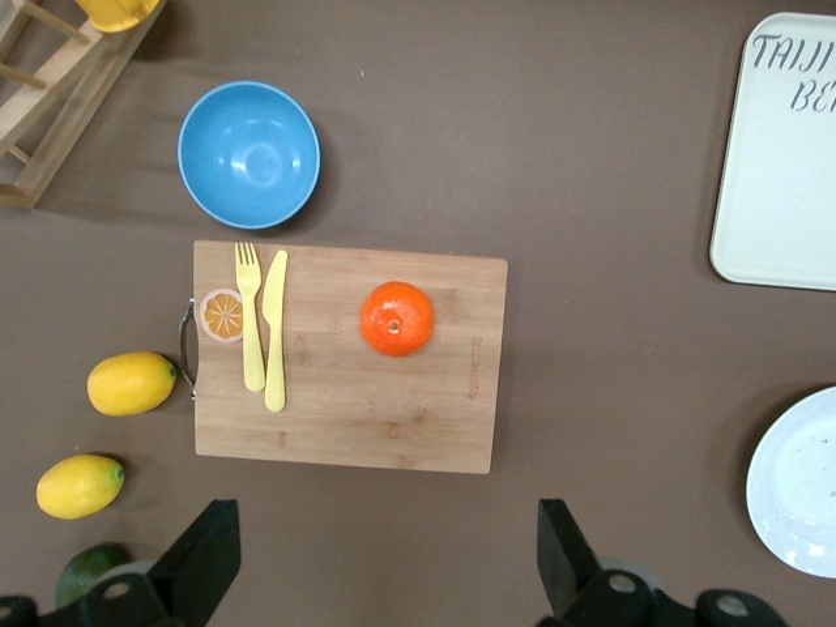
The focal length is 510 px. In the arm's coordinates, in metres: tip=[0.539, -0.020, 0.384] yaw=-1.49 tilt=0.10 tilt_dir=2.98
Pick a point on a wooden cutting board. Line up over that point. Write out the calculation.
Wooden cutting board: at (363, 408)
Spot straight below the gripper: (419, 323)
Gap right in the picture ≈ -0.065 m
Gap up in the picture ≈ -0.104 m
Picture right, in the arm's axes = (cos(yaw), sin(yaw)) = (cos(-1.49), sin(-1.49)) = (0.081, -0.997)
Picture up, in the arm's axes = (-sin(yaw), cos(yaw)) = (0.997, 0.081)
Move = gap right × picture right + gap up × picture up = -0.065 × (0.081, -0.997) + (-0.104) × (0.997, 0.081) = (-0.109, 0.056) m
Target = tip + move = (0.539, -0.020) + (-0.109, 0.056) = (0.430, 0.036) m
Distance to move = √((-0.109)² + 0.056²) = 0.123 m
Lined up to begin with (within 0.02 m)? 0.123 ≥ 0.02, so no
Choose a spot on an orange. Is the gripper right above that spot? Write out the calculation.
Orange: at (396, 314)
Spot straight below the gripper: (419, 323)
Gap right in the picture ≈ -0.021 m
Gap up in the picture ≈ 0.010 m
Picture right, in the arm's axes = (cos(yaw), sin(yaw)) = (cos(-1.49), sin(-1.49)) = (0.081, -0.997)
Picture up, in the arm's axes = (-sin(yaw), cos(yaw)) = (0.997, 0.081)
Move = gap right × picture right + gap up × picture up = -0.021 × (0.081, -0.997) + 0.010 × (0.997, 0.081) = (0.008, 0.022) m
Target = tip + move = (0.539, -0.020) + (0.008, 0.022) = (0.547, 0.002) m
Distance to move = √(0.008² + 0.022²) = 0.023 m
Lined up (within 0.02 m)? 0.023 ≥ 0.02, so no
